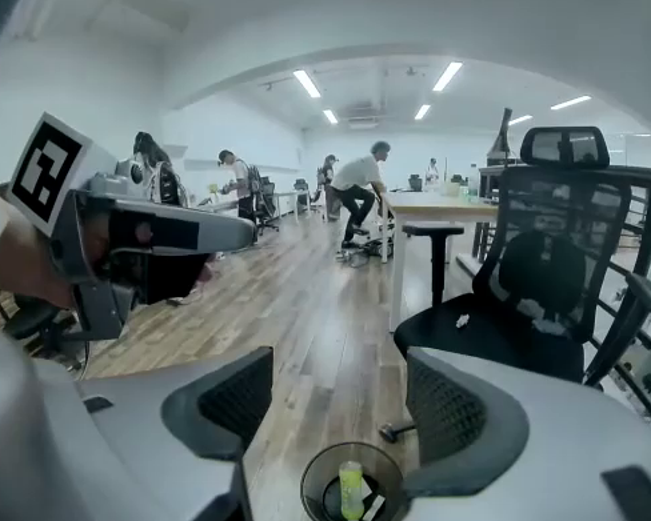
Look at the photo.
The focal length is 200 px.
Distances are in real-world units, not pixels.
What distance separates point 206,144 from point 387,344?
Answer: ~3.63 m
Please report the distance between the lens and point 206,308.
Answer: 1.57 m.
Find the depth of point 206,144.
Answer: Maybe 2.71 m.
